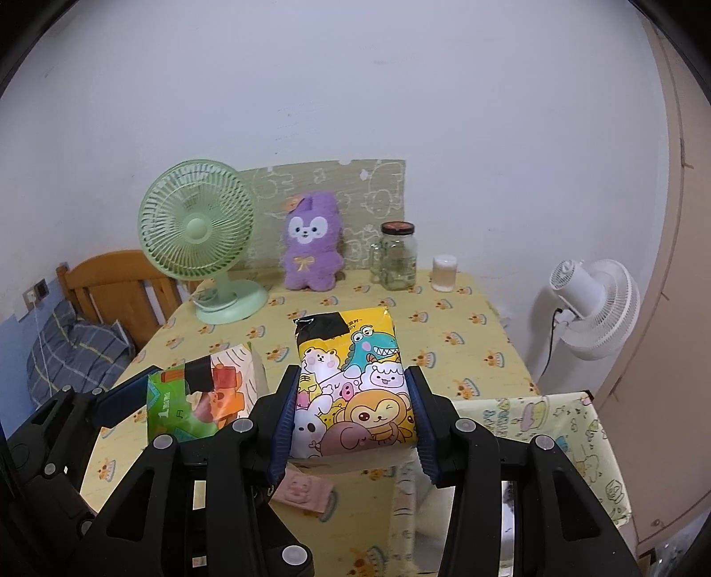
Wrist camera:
Roughly how far is the spot at (x=348, y=306) from the spot at (x=586, y=324) in the actual scene? Measure in mm. Format: JSON

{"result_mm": 610}

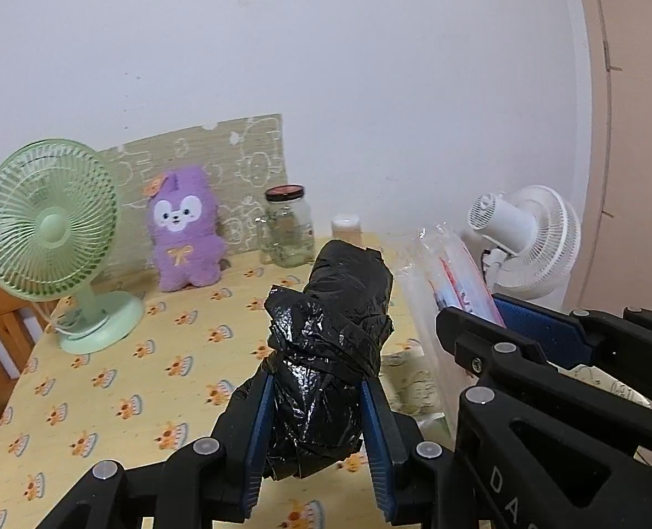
Roughly how far is the spot at (x=153, y=453) from the spot at (x=516, y=403) in the actual scene? Measure in mm. Format: JSON

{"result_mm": 336}

